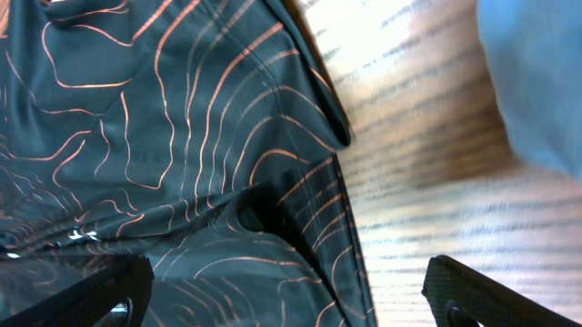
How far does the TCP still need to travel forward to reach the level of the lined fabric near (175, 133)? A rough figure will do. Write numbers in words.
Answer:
Seven centimetres
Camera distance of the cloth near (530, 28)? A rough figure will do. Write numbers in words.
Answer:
Seven centimetres
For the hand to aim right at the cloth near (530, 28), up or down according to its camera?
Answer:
Up
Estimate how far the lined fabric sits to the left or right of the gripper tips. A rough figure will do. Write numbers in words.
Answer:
Six centimetres left
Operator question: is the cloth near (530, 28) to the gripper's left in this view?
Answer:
No
